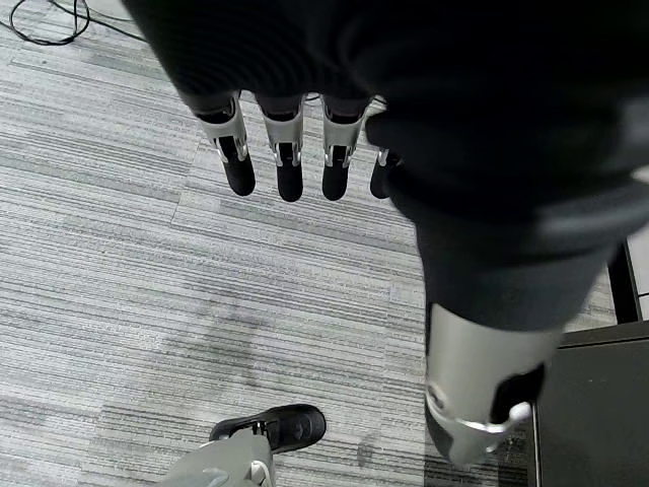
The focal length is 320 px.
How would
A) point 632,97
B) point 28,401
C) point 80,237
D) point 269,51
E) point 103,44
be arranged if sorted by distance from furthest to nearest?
point 103,44 > point 80,237 > point 28,401 > point 269,51 > point 632,97

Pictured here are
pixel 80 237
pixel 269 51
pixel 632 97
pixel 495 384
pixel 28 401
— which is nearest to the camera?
pixel 632 97

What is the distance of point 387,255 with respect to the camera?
0.67 metres

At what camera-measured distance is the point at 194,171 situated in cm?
67.1

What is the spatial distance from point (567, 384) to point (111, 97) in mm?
967

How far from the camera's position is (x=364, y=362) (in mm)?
588

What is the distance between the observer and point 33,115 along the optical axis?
2.202ft

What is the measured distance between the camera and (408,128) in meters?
0.06

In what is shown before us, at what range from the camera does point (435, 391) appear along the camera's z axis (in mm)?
102

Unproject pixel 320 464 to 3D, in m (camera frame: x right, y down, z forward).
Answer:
(-0.013, 0.337, 0.528)

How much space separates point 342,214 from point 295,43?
0.62 metres

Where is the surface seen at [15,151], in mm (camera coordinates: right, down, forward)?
(-627, -218, 638)

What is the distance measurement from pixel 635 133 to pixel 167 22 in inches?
3.26

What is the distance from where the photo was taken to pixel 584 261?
2.45 inches

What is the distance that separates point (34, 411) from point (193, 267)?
0.32m

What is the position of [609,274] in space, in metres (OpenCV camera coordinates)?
(0.646, 0.032, 0.729)

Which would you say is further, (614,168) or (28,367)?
(28,367)

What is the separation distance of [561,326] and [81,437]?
65.3 centimetres

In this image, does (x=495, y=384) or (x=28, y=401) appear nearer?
(x=495, y=384)

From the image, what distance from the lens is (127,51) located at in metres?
0.76

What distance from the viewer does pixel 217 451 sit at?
296 millimetres

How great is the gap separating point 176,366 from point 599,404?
573 mm

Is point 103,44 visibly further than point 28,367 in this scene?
Yes
